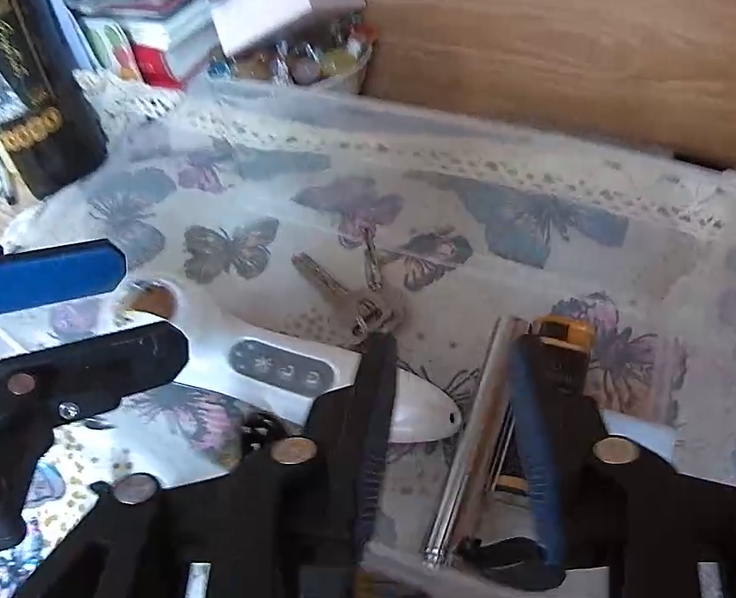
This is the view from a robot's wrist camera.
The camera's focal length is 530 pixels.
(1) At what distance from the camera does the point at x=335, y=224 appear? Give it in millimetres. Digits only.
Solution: 268
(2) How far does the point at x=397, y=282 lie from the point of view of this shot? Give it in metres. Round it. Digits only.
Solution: 0.24
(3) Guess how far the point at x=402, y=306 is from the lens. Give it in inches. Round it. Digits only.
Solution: 9
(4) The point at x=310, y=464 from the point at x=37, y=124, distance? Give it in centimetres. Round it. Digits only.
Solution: 32
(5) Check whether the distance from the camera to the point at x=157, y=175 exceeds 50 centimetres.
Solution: no
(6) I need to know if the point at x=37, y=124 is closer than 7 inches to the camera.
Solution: no
